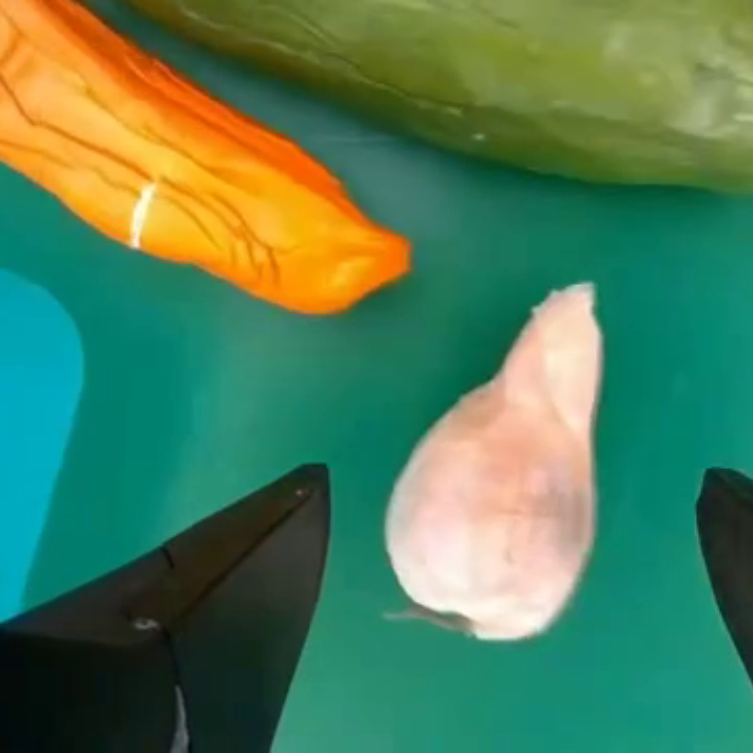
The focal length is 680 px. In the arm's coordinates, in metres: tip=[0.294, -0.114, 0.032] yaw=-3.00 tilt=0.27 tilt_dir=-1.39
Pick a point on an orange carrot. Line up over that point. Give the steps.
Orange carrot: pixel (116, 145)
Spot straight below the gripper: (485, 470)
Error right in the picture: about -0.074 m
Error up in the picture: about 0.065 m
Picture right, in the arm's axes = (cos(yaw), sin(yaw)) = (cos(-3.00), sin(-3.00)) = (-0.990, -0.141)
Picture up, in the arm's axes = (-sin(yaw), cos(yaw)) = (0.141, -0.990)
Move = error right * picture right + error up * picture up = -0.074 * (-0.990, -0.141) + 0.065 * (0.141, -0.990) = (0.082, -0.054) m
Goal = tip + move = (0.294, -0.114) + (0.082, -0.054) = (0.376, -0.168) m
Distance to move = sqrt(0.082^2 + (-0.054)^2) = 0.098 m
Lined up already (within 0.02 m)? 0.098 >= 0.02, so no
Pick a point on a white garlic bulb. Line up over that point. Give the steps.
White garlic bulb: pixel (503, 503)
Spot straight below the gripper: (485, 470)
Error right in the picture: about 0.004 m
Error up in the picture: about -0.007 m
Picture right, in the arm's axes = (cos(yaw), sin(yaw)) = (cos(-3.00), sin(-3.00)) = (-0.990, -0.141)
Picture up, in the arm's axes = (-sin(yaw), cos(yaw)) = (0.141, -0.990)
Move = error right * picture right + error up * picture up = 0.004 * (-0.990, -0.141) + (-0.007) * (0.141, -0.990) = (-0.005, 0.006) m
Goal = tip + move = (0.294, -0.114) + (-0.005, 0.006) = (0.289, -0.108) m
Distance to move = sqrt((-0.005)^2 + 0.006^2) = 0.008 m
Lined up already (within 0.02 m)? 0.008 < 0.02, so yes
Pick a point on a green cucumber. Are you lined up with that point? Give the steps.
Green cucumber: pixel (532, 76)
Spot straight below the gripper: (485, 470)
Error right in the picture: about 0.007 m
Error up in the picture: about 0.073 m
Picture right, in the arm's axes = (cos(yaw), sin(yaw)) = (cos(-3.00), sin(-3.00)) = (-0.990, -0.141)
Picture up, in the arm's axes = (-sin(yaw), cos(yaw)) = (0.141, -0.990)
Move = error right * picture right + error up * picture up = 0.007 * (-0.990, -0.141) + 0.073 * (0.141, -0.990) = (0.003, -0.073) m
Goal = tip + move = (0.294, -0.114) + (0.003, -0.073) = (0.297, -0.187) m
Distance to move = sqrt(0.003^2 + (-0.073)^2) = 0.073 m
Lined up (within 0.02 m)? 0.073 >= 0.02, so no
